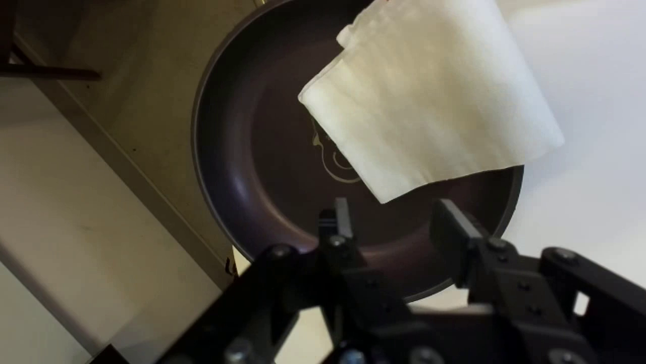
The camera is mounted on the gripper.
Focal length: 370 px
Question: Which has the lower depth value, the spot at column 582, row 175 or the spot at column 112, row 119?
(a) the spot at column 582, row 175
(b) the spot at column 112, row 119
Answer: a

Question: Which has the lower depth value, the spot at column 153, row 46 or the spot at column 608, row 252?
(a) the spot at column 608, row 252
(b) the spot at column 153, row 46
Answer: a

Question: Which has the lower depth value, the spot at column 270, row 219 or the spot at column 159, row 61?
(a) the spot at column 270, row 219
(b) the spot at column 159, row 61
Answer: a

